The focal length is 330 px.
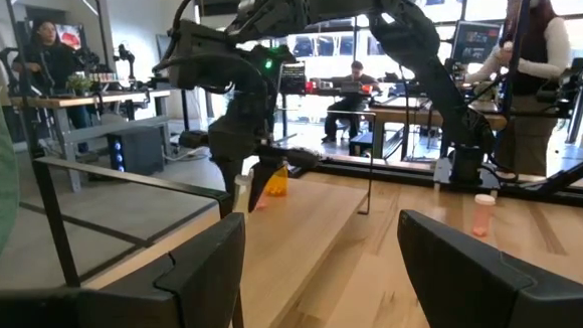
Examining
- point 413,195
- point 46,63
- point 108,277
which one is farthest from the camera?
point 46,63

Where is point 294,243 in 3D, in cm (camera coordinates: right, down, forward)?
(0.3, 9.9, 40.2)

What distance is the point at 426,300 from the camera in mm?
87

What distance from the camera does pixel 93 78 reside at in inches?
110.93

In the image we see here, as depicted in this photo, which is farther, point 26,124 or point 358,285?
point 26,124

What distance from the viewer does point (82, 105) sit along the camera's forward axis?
2.628 metres

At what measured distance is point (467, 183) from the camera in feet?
2.234

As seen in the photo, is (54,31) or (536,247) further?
(54,31)

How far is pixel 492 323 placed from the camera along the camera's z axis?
63 mm

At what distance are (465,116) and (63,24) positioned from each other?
4.020 m

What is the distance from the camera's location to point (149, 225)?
2.340 m

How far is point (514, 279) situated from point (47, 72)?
352.8 cm

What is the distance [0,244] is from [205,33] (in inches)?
10.86

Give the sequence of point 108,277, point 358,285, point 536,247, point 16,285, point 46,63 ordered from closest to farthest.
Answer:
point 108,277
point 358,285
point 536,247
point 16,285
point 46,63

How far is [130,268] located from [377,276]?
294mm

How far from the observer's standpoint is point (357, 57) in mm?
3768

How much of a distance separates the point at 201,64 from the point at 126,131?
3.253 m

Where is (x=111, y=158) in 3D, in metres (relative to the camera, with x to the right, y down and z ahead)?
(-1.825, -0.055, 3.272)

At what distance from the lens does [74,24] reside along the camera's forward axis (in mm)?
3396

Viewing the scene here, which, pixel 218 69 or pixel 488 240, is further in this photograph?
pixel 488 240

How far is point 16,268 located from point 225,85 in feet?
7.163

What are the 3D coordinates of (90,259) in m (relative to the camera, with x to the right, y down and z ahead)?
(-1.204, 0.571, 1.927)

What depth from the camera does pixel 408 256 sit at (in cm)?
9.7
